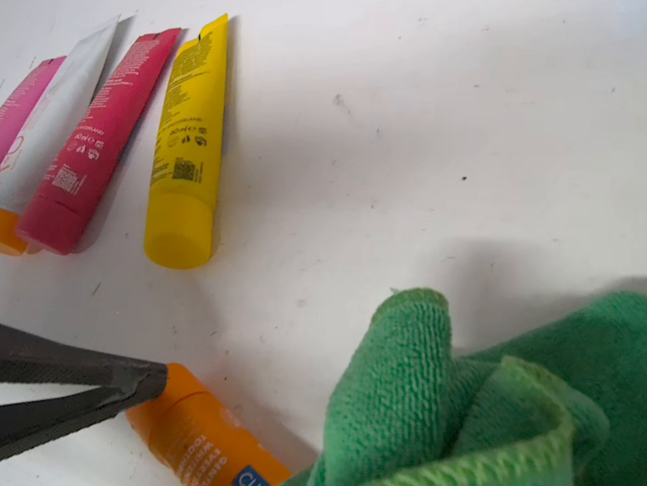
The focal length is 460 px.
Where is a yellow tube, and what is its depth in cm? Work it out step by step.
Pixel: (189, 139)
Edges: (157, 137), (221, 144)
Apparent size = sqrt((221 - 157)^2 + (144 - 137)^2) = 64 px
Real size ≈ 2.9 cm
Depth = focal length * real size / apparent size = 460 * 2.9 / 64 = 20.8 cm
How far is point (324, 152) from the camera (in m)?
0.187
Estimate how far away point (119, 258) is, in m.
0.228
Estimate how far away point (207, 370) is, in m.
0.188
